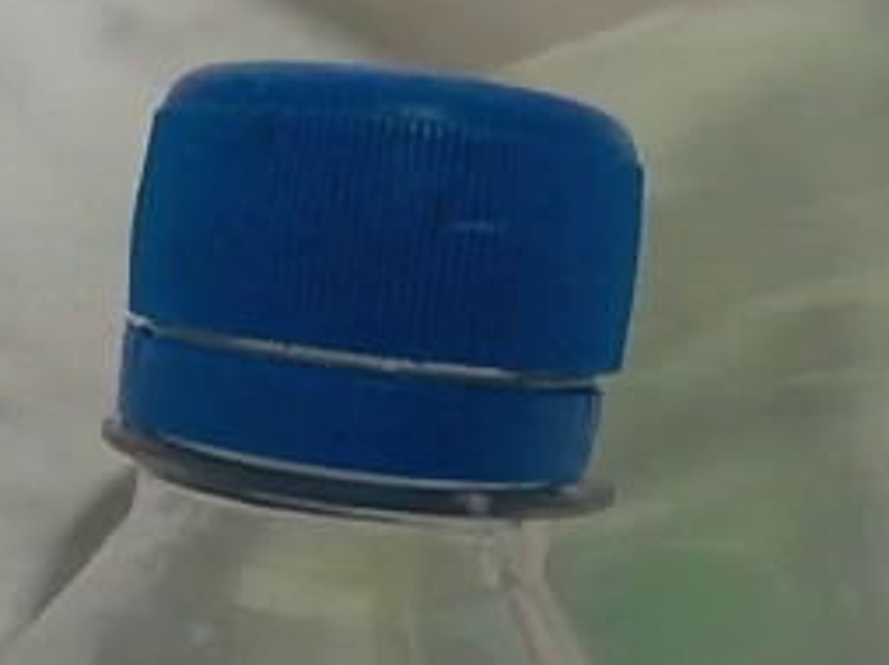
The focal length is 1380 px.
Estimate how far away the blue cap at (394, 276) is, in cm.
8.5
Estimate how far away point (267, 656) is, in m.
0.08
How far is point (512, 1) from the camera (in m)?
0.60
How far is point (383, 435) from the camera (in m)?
0.08
